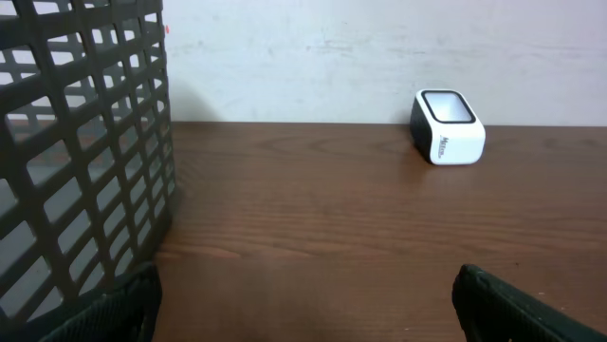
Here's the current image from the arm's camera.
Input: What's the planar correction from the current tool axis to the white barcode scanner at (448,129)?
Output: right by 215 mm, then down by 75 mm
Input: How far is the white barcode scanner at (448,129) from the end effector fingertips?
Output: 440 mm
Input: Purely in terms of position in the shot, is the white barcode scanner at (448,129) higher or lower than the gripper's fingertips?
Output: higher
